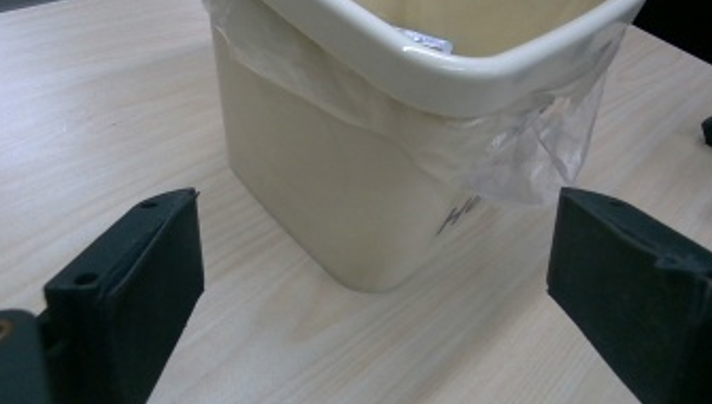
(1) Quick one: the bin located at (x=338, y=183) or the spot at pixel (x=468, y=334), which is farther out from the camera?
Solution: spot at pixel (x=468, y=334)
(2) How far back from the lens is the spot at pixel (x=35, y=164) (centimeters)? Leave out the unit.
Solution: 26.2
(3) Can you tell how far the spot at pixel (x=659, y=251) is from the camera (centimeters)? Leave out the unit.
Solution: 7.3
(4) Which one is more distant from the lens: the spot at pixel (x=451, y=341) or the spot at pixel (x=534, y=94)?
Solution: spot at pixel (x=451, y=341)
(5) How far does the camera sit from the spot at pixel (x=105, y=203) (centimeters)? Leave out the unit.
Solution: 25.4
(6) What's the camera's distance to the spot at pixel (x=385, y=101) (centimeters)? Leave out the unit.
Solution: 14.8
(7) Roughly how far is the bin located at (x=338, y=183) from the spot at pixel (x=35, y=164) in the actual scene (centimeters)? Leave out the unit.
Solution: 19.2
